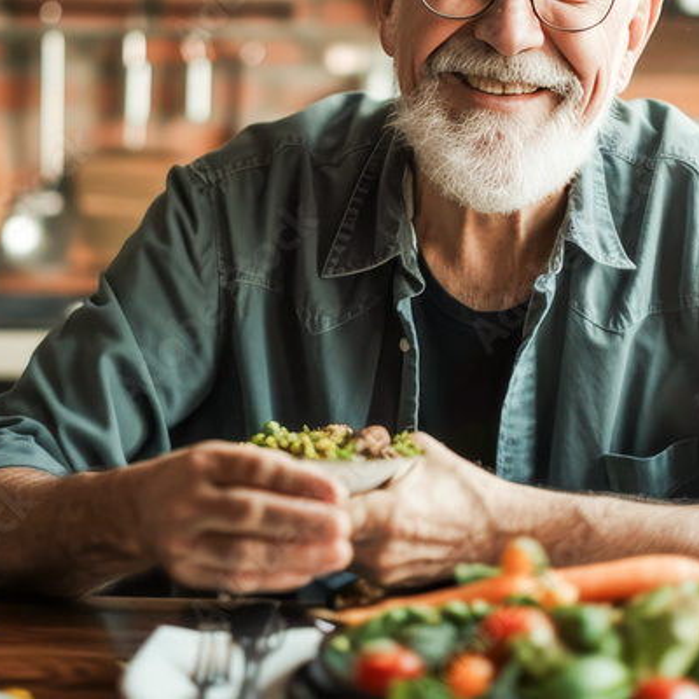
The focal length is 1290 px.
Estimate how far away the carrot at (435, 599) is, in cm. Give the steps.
Endpoints: (328, 621), (538, 579)
Real size ≈ 14.5 cm
Apparent size = √((538 - 328)² + (621 - 579)²) = 214 px
Distance = focal length · real size / apparent size = 1290 · 14.5 / 214 = 87.4 cm
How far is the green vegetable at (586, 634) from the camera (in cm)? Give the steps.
Endpoints: (550, 616), (620, 616)
Real size ≈ 3.8 cm
Apparent size = 620 - 550 = 70 px
Distance = focal length · real size / apparent size = 1290 · 3.8 / 70 = 70.0 cm
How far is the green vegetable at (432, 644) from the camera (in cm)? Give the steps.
Endpoints: (397, 635), (459, 635)
Real size ≈ 3.5 cm
Apparent size = 459 - 397 = 62 px
Distance = focal length · real size / apparent size = 1290 · 3.5 / 62 = 72.8 cm
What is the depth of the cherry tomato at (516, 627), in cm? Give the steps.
Endpoints: (481, 632), (552, 621)
Real size ≈ 4.0 cm
Apparent size = √((552 - 481)² + (632 - 621)²) = 72 px
Distance = focal length · real size / apparent size = 1290 · 4.0 / 72 = 71.7 cm
